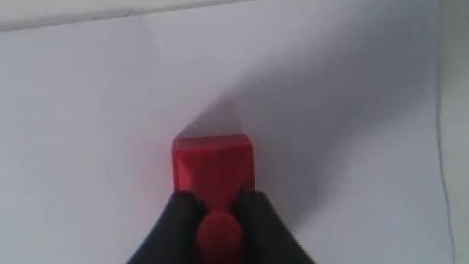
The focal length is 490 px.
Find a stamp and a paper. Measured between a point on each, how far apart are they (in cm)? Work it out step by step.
Stamp: pixel (210, 165), depth ≈ 11.5 cm
Paper: pixel (63, 139), depth ≈ 12.6 cm
Gap across the image ≈ 3.8 cm
Depth gap = 12.6 - 11.5 = 1.1 cm
Distance = sqrt(gap across the image^2 + depth gap^2) = sqrt(3.8^2 + 1.1^2) = 4.0 cm
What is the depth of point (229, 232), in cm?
9.9
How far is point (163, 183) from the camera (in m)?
0.129
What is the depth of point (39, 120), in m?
0.125
